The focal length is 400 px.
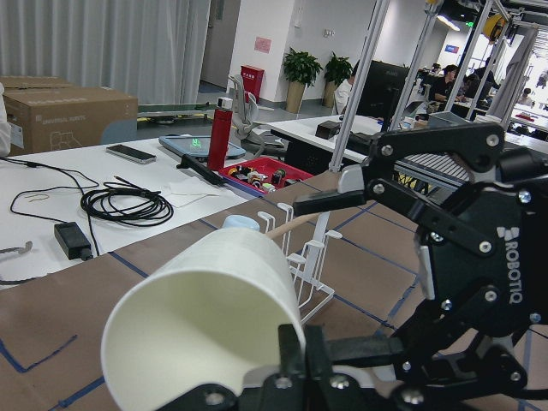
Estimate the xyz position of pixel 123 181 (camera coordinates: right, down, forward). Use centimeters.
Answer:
(-45.6, -7.6, 118.8)

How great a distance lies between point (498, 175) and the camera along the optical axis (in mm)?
212

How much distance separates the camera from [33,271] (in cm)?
76.9

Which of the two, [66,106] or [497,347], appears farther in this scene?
[66,106]

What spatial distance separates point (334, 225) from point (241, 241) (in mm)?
907

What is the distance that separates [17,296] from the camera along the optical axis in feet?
1.97

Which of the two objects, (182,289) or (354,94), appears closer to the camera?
(182,289)

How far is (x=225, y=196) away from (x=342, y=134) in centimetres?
47.3

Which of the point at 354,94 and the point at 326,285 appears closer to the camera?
the point at 326,285

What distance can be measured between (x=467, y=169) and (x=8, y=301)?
0.65 metres

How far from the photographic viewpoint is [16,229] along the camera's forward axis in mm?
875

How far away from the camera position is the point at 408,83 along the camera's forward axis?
5.694ft

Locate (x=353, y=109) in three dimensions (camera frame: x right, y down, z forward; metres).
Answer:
(0.262, -0.333, 1.350)

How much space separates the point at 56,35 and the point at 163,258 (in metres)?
3.30

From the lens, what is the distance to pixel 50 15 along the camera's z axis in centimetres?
315.2

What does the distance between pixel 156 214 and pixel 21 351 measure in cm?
57.3

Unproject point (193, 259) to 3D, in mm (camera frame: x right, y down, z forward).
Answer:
(-33, 21, 158)

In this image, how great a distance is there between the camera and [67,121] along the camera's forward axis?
271.0 centimetres

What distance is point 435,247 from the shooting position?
0.20 m

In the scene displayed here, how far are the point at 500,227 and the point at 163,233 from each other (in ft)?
2.44

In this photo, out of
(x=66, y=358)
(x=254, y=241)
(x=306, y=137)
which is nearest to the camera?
(x=254, y=241)

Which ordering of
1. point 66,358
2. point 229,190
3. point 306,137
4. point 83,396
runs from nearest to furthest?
point 83,396 < point 66,358 < point 229,190 < point 306,137

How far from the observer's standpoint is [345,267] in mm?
889
